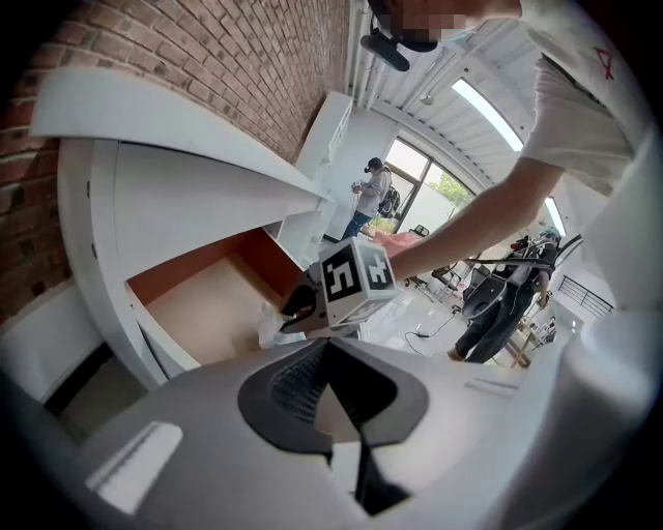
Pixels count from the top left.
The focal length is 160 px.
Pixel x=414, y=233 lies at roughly 9.9 feet from the camera.
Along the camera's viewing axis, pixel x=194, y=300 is 0.7 feet out.
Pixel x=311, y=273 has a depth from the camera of 0.8 feet.
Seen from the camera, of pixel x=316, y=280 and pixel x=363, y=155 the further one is pixel x=363, y=155.
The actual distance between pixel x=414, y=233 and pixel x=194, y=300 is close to 11.6 feet.
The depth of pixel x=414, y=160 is 8.9 feet.
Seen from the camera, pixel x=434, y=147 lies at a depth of 7.7 feet.
